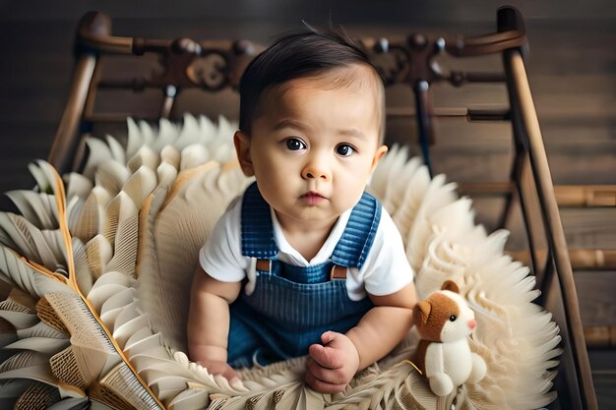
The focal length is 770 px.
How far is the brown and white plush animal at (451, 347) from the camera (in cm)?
76.2
